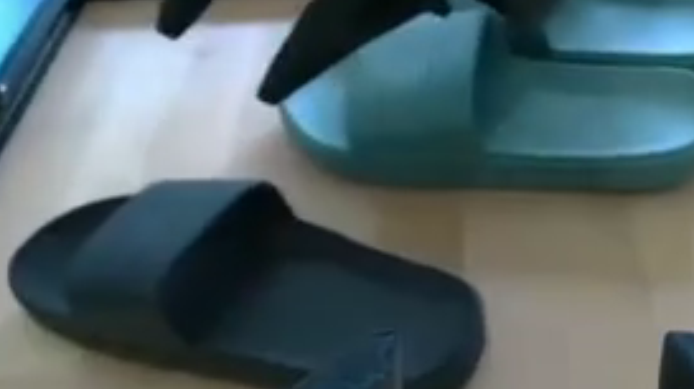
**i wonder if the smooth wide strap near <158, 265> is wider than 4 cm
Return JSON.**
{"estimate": true}

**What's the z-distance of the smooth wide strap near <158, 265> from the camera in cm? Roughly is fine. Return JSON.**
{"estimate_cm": 37}

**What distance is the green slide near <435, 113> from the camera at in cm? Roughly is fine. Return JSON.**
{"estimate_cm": 45}

